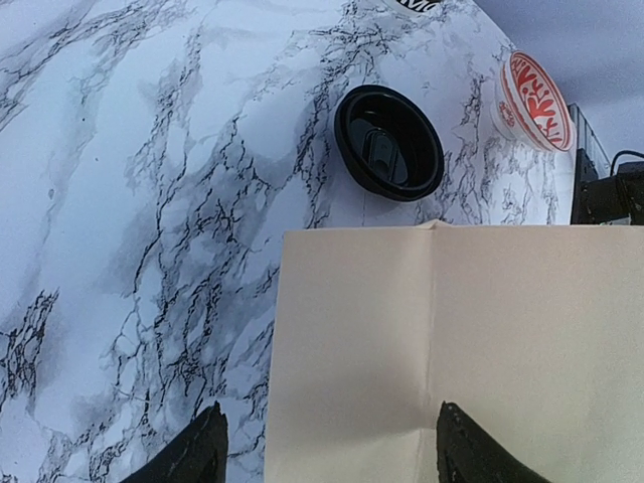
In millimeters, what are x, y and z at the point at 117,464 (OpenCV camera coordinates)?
(-119, 122, 140)

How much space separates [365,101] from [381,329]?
17.2cm

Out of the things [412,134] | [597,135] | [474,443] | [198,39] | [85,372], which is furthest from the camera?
[597,135]

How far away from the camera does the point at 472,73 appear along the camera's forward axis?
0.319 metres

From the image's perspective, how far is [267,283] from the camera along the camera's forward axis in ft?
0.639

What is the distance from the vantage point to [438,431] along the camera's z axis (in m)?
0.091

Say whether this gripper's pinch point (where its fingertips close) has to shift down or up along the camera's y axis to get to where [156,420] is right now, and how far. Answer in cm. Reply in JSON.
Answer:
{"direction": "down", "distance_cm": 4.2}

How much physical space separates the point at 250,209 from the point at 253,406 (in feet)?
0.378

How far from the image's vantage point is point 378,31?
0.877 ft

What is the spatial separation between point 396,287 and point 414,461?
2.43 inches

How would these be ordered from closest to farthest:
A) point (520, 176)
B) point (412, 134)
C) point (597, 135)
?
point (412, 134)
point (520, 176)
point (597, 135)

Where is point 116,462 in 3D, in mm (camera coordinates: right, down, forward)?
(-120, 121, 140)

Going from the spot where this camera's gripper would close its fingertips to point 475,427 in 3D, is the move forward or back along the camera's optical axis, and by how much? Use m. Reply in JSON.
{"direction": "back", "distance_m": 0.019}

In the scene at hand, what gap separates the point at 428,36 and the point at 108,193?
32.7 centimetres

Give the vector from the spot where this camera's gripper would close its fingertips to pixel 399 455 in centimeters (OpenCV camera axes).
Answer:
(2.4, 1.8, 0.8)

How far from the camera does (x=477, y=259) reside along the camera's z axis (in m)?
0.107

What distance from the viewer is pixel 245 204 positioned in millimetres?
195

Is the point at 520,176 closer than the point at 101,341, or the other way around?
the point at 101,341

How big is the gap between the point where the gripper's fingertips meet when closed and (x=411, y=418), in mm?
29

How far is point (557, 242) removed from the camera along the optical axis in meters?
0.096

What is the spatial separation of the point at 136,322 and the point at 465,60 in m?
0.390

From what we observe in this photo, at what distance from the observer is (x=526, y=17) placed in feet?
1.301

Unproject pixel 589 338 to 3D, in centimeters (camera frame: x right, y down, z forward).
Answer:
(8.4, 2.9, 8.5)

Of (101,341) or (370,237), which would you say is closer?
(370,237)

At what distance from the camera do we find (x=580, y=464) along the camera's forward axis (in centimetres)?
7.4

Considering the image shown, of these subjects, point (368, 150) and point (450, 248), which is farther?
point (368, 150)

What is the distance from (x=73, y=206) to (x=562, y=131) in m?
0.441
